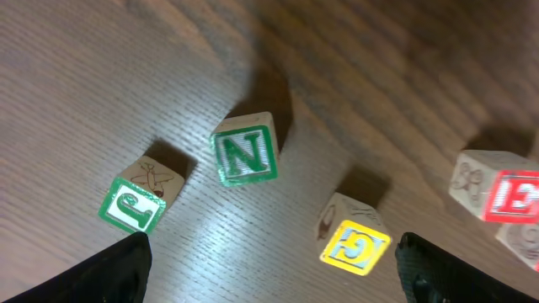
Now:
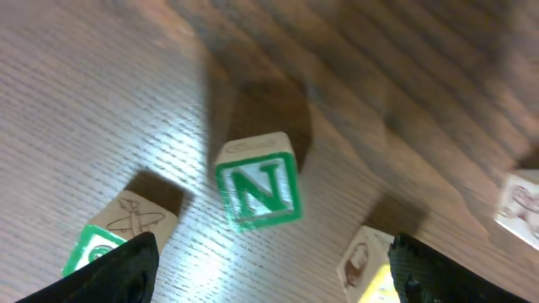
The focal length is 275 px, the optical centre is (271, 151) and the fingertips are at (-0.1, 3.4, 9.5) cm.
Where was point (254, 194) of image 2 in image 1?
[240, 157]
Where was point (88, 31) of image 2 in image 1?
[118, 30]
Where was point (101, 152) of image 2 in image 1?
[126, 125]
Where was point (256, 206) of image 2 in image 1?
[242, 167]
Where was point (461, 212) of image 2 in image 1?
[420, 185]
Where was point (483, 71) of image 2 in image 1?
[436, 65]
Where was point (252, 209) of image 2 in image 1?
[238, 169]
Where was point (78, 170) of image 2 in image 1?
[108, 138]
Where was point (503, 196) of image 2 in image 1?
[454, 172]
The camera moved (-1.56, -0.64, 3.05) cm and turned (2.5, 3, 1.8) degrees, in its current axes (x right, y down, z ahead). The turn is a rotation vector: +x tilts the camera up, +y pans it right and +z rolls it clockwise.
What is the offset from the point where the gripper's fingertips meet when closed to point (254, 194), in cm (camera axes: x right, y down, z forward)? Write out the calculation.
In image 1: (240, 157)
Lens distortion: small
With the camera's turn undone = (240, 157) rotated by (-2.5, -3, -1.8) degrees = (226, 170)
Disparity in x = 226 - 254 = -28 px
Pixels from centre = 226 - 271 = -45 px
Depth = (focal length * move right - pixels from centre * move ahead) / disparity = (275 * (-1.56) - (-45) * 3.05) / (-28) = (-429 - (-137.25)) / (-28) = -291.75 / (-28) = 10.4 cm
Right of the camera = (x - centre x) * depth / focal length = (254 - 271) * 10.4 / 275 = -0.6 cm
Down from the camera = (y - centre y) * depth / focal length = (194 - 151) * 10.4 / 275 = 1.6 cm
Offset = (right, down, depth) - fingertips = (-0.6, 1.6, 10.4) - (-0.1, 3.4, 9.5) = (-0.5, -1.8, 0.9) cm
Between the fingers? no
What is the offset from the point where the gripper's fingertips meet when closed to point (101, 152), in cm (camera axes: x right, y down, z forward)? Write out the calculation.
In image 1: (126, 125)
Lens distortion: small
With the camera's turn undone = (126, 125) rotated by (-2.5, -3, -1.8) degrees = (107, 141)
Disparity in y = 141 - 152 = -11 px
Pixels from centre = 141 - 151 = -10 px
Depth = (focal length * move down - pixels from centre * move ahead) / disparity = (275 * (-0.64) - (-10) * 3.05) / (-11) = (-176 - (-30.5)) / (-11) = -145.5 / (-11) = 13.2 cm
Right of the camera = (x - centre x) * depth / focal length = (101 - 271) * 13.2 / 275 = -8.2 cm
Down from the camera = (y - centre y) * depth / focal length = (152 - 151) * 13.2 / 275 = 0.0 cm
Offset = (right, down, depth) - fingertips = (-8.2, 0.0, 13.2) - (-0.1, 3.4, 9.5) = (-8.1, -3.4, 3.7) cm
Between the fingers? no
